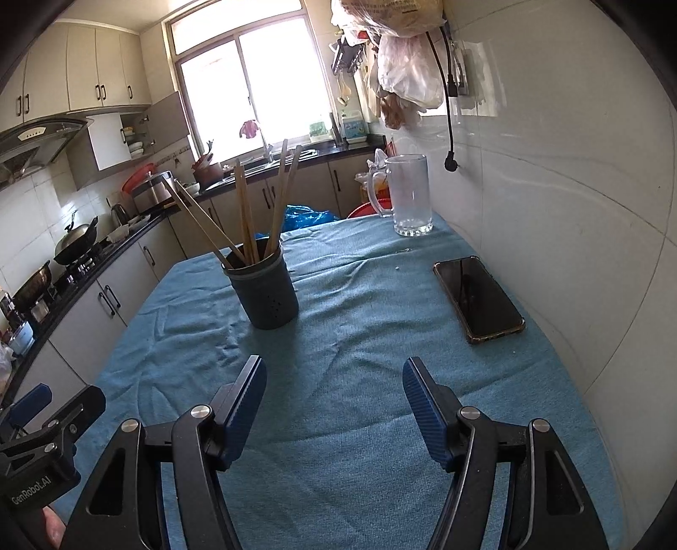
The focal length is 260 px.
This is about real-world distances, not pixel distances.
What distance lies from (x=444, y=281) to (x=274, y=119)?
195.7 centimetres

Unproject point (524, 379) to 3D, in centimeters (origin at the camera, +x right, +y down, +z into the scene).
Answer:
(19.4, 8.8, 20.0)

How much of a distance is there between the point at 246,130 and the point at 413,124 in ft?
3.929

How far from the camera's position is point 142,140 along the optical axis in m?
1.457

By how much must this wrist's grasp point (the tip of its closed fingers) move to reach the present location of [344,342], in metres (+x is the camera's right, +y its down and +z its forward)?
(0.012, 0.022, 0.175)

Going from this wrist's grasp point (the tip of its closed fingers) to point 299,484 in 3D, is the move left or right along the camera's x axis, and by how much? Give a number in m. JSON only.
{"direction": "left", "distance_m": 0.030}

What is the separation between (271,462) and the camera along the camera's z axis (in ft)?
0.647

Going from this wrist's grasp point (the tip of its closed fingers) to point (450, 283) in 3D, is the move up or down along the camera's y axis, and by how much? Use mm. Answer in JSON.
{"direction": "up", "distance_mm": 49}

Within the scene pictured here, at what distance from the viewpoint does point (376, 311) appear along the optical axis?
33.7 cm

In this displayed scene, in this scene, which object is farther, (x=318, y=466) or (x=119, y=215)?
(x=119, y=215)

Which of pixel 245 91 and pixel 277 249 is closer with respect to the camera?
pixel 277 249

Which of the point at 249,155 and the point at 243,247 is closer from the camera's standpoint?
the point at 243,247

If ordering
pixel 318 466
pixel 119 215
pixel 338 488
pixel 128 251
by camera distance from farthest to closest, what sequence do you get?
pixel 119 215 → pixel 128 251 → pixel 318 466 → pixel 338 488

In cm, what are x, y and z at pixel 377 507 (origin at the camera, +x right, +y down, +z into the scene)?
(3.4, 16.7, 14.9)

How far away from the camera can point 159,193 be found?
1.322 metres

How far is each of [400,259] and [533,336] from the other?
24.6cm

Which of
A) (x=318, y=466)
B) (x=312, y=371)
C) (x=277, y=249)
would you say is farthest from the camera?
(x=277, y=249)

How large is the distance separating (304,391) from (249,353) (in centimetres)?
10.3

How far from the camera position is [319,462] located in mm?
192

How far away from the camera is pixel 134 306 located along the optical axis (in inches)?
41.35

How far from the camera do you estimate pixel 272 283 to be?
315 millimetres

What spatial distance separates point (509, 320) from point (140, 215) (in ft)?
6.408

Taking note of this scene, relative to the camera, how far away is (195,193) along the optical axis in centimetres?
151.1

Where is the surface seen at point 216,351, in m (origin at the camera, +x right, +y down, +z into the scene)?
(-0.163, 0.083, 0.332)

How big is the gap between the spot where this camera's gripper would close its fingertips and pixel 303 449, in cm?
13.3

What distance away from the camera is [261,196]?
1.408m

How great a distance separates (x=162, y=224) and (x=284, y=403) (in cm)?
162.0
